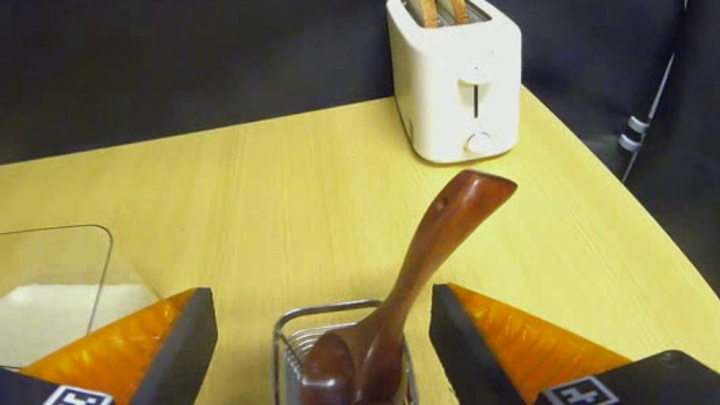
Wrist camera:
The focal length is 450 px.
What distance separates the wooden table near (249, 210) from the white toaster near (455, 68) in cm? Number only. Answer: 27.8
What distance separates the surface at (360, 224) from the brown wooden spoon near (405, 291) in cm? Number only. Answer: 23.1
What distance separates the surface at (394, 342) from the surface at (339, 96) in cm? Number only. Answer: 46.3
